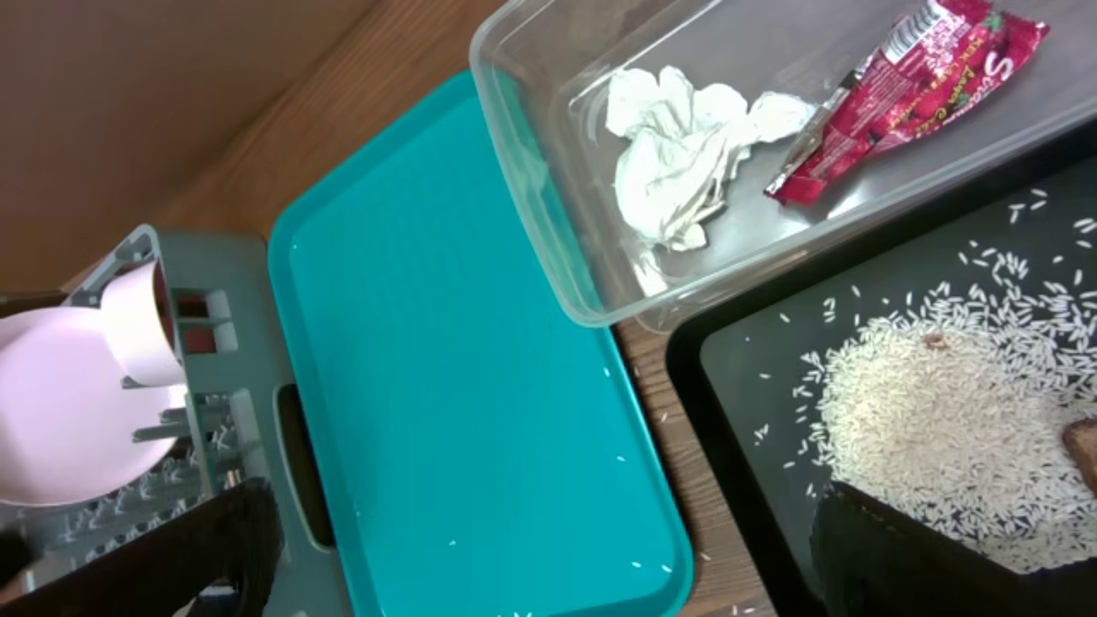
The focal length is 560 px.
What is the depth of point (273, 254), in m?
0.53
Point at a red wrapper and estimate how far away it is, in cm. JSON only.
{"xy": [957, 45], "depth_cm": 27.2}
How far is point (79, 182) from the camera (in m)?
0.58
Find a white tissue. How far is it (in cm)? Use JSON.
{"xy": [691, 129], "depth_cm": 33.3}
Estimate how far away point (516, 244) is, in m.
0.41
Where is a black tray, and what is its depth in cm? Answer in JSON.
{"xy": [897, 259], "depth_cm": 29.5}
